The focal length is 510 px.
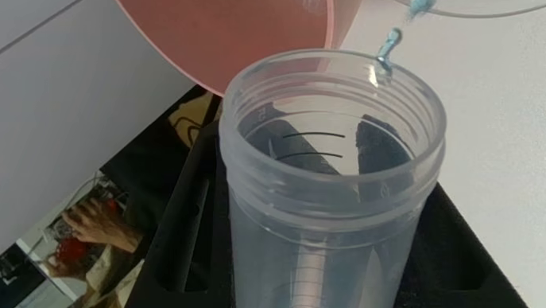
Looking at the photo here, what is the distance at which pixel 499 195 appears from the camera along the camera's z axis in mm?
297

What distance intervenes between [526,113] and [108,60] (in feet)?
1.29

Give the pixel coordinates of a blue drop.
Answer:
(387, 47)

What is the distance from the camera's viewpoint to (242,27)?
274 mm

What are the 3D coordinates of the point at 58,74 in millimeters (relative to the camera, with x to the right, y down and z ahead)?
(-192, -71, 451)

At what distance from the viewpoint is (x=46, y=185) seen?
0.59 metres

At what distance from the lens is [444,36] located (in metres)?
0.25

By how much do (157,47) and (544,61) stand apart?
0.19 metres

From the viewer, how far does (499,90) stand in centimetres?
24.9

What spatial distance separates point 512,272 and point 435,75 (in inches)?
6.09

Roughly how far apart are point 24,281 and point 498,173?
8.704 feet

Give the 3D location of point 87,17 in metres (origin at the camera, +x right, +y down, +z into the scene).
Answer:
(-0.157, -0.116, 0.428)

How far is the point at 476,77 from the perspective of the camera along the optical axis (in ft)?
0.83

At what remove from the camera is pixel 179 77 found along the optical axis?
72.0 centimetres

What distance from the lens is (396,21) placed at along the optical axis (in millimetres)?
262
